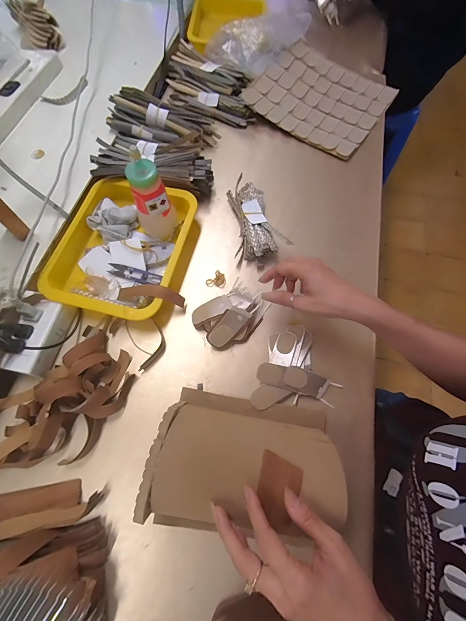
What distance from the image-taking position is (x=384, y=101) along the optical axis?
2.116 ft

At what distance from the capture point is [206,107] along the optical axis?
2.065 feet

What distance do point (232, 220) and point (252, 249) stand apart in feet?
0.300

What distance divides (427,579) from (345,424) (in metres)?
0.178

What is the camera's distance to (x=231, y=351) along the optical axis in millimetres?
433

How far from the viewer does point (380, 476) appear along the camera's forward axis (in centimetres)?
37.5

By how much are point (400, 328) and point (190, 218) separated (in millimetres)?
362

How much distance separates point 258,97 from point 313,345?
0.570 meters

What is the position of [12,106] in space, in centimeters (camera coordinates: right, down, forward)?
(-44.2, -40.9, 56.2)

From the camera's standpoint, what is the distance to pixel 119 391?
1.294ft

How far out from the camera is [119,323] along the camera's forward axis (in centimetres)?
44.5

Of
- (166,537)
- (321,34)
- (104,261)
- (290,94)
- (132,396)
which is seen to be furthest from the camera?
(321,34)

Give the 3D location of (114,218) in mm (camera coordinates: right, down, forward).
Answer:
(-206, -159, 483)

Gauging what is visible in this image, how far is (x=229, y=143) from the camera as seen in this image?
1.993 feet

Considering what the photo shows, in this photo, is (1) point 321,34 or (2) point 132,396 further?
(1) point 321,34

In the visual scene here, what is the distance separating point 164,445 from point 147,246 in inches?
13.33

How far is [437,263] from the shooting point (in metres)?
1.337

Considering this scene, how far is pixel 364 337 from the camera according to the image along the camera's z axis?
0.440 m

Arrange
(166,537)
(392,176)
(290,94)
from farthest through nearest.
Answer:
(392,176) > (290,94) > (166,537)

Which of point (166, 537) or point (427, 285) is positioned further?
point (427, 285)

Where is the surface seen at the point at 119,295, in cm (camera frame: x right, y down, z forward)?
(-19.0, -2.5, 46.4)

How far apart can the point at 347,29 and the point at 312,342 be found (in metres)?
0.966
